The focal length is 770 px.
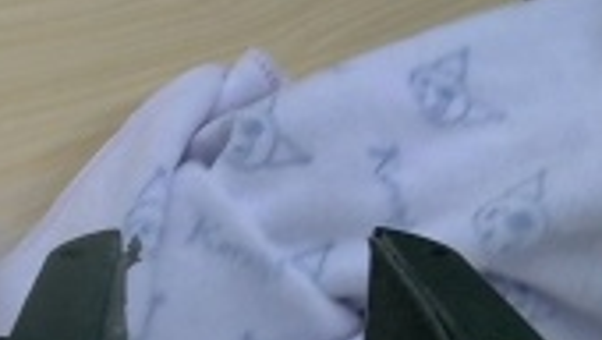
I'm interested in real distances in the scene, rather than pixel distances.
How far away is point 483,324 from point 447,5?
440mm

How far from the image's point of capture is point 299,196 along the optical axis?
23.3 cm

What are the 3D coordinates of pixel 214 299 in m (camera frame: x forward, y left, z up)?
(0.208, 0.024, -0.036)

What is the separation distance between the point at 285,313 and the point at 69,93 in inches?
5.09

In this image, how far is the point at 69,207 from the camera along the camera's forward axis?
22.8cm

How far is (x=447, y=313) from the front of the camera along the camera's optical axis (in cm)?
8.2

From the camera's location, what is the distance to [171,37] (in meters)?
0.34

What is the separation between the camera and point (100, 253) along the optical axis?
9.0cm

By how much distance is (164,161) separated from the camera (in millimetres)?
234

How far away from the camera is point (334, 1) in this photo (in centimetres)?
43.7

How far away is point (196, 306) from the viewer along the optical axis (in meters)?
0.21

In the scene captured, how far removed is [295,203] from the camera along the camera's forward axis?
0.23 m

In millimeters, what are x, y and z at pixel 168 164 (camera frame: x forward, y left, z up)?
(234, 41, 2)

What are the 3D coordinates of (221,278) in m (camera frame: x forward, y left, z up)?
(0.211, 0.022, -0.030)
